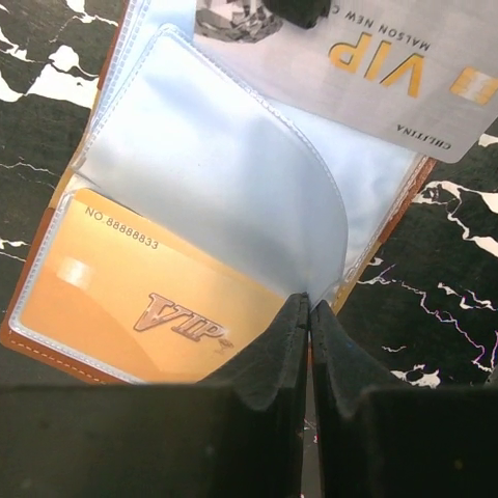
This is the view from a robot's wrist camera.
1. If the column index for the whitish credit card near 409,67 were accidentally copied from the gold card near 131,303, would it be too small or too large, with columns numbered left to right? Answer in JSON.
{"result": "too small"}
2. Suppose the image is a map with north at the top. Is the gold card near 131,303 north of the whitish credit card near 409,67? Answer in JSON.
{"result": "no"}
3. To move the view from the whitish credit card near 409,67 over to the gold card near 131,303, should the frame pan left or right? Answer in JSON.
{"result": "left"}
